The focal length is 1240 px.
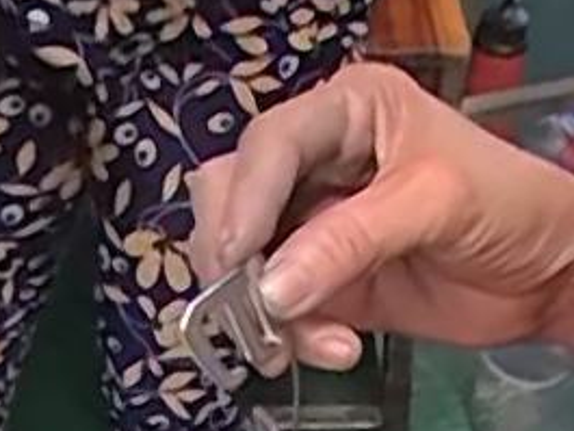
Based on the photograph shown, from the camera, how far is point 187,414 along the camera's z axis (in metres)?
1.036

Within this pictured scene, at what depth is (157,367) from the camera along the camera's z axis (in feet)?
3.278

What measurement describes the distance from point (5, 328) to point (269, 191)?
0.880 m

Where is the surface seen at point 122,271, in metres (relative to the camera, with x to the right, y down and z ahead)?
(-0.130, 0.044, 0.972)

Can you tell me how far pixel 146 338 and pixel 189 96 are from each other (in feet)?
0.650

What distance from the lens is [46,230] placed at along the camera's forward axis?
1.093 meters

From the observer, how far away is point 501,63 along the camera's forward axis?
1843 millimetres

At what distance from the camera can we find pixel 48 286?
1.142 metres

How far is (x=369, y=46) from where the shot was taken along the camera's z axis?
105.8cm

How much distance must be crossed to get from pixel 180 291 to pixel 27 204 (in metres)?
0.177

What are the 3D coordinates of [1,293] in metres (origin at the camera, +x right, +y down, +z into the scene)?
(-0.259, 0.070, 1.110)

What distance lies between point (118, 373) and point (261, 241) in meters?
0.746

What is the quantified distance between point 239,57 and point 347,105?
60.5cm

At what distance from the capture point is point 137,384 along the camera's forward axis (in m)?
1.013

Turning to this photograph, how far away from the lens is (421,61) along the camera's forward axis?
110.0 cm

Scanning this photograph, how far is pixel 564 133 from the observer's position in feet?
5.915

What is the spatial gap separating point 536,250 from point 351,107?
0.062m

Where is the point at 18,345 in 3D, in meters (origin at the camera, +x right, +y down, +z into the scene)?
(-0.256, 0.123, 1.163)
